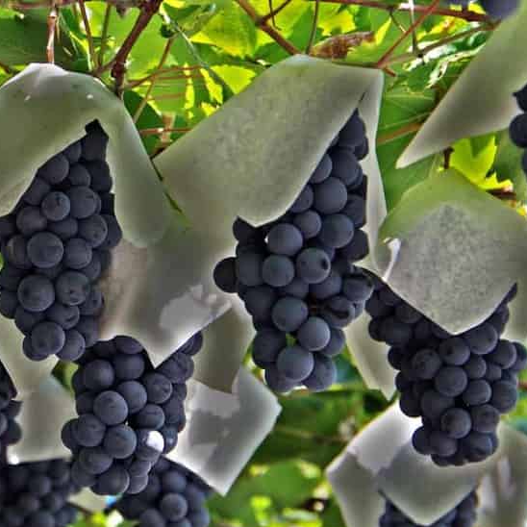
Give me the direct distance from the bunch of grapes located at column 306, row 269 to the point at column 315, row 167.
(A) 0.2 feet
(B) 0.6 feet
(C) 0.4 feet
Answer: (A) 0.2 feet
Distance between the point at column 7, row 509 and the point at column 386, row 458 please
(A) 3.6 feet
(B) 2.2 feet
(C) 6.0 feet
(D) 1.3 feet
Answer: (D) 1.3 feet
What's the z-distance of the point at column 7, row 509 from the camera?
(A) 4.0 feet
(B) 2.6 feet
(C) 6.1 feet
Answer: (C) 6.1 feet
Judge whether the bunch of grapes located at column 306, row 269 lies more than 8.5 feet away from the camera.
(A) No
(B) Yes
Answer: (A) No
Please tell me the depth of the point at column 198, row 401 as seen from the camera.
(A) 8.3 feet
(B) 14.2 feet
(C) 4.8 feet
Answer: (C) 4.8 feet
2.2 feet — is the point at column 315, row 167 closer than that to the camera?
(A) Yes
(B) No
Answer: (B) No
Quick one: depth of the point at column 386, row 458?
(A) 3.0 feet
(B) 5.5 feet
(C) 10.0 feet
Answer: (B) 5.5 feet
